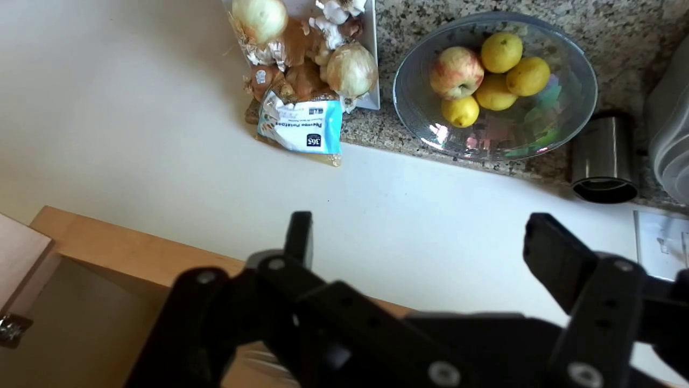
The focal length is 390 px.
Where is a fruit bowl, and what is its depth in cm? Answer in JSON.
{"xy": [518, 132], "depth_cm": 69.1}
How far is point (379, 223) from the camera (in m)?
0.740
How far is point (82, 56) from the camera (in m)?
1.012
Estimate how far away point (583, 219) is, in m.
0.721
